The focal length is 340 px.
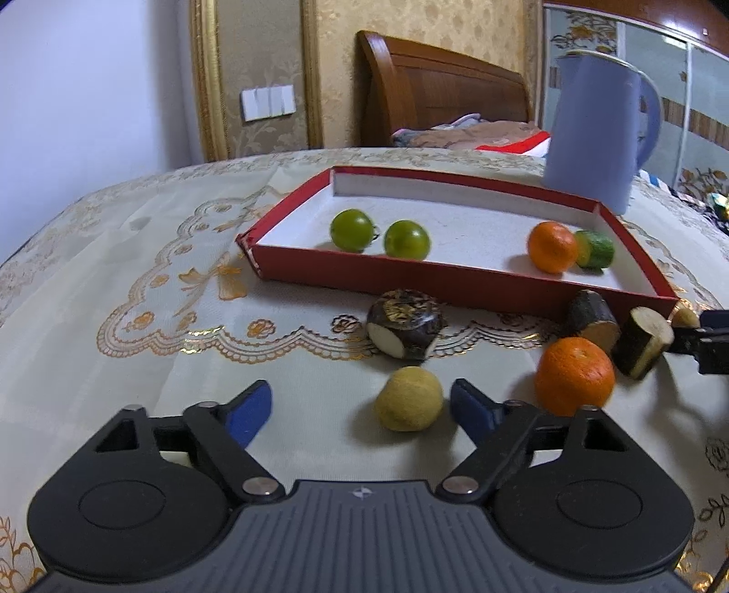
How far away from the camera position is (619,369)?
0.542 feet

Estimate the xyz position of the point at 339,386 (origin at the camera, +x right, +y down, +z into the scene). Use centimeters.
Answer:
(-1.1, 4.2, 16.8)

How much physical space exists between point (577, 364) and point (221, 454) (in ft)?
0.49

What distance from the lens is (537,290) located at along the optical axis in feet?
0.63

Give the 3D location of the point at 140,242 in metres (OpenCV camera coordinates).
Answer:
(-0.239, -0.065, 0.311)

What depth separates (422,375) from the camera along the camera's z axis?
143 millimetres

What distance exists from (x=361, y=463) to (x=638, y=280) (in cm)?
26.9

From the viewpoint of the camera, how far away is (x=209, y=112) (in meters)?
0.71

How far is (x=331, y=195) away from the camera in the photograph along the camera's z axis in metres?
0.37

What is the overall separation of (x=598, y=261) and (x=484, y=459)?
0.25m

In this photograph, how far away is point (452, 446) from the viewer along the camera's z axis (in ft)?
0.45

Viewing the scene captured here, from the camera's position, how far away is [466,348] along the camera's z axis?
0.619ft

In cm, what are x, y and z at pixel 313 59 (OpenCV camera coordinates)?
(-14.6, -74.6, 84.8)

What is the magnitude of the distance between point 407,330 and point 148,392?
5.79 inches

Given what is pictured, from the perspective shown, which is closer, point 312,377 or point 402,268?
point 312,377

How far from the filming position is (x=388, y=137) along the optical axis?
3.658 ft

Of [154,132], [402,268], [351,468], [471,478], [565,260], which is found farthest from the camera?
[154,132]

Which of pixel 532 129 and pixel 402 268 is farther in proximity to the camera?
pixel 532 129

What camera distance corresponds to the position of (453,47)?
4.513ft

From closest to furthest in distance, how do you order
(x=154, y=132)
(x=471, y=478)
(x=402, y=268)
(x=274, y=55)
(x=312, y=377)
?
(x=471, y=478)
(x=312, y=377)
(x=402, y=268)
(x=154, y=132)
(x=274, y=55)

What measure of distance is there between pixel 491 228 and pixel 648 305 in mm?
172

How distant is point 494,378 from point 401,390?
0.208ft

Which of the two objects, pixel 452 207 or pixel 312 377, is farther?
pixel 452 207
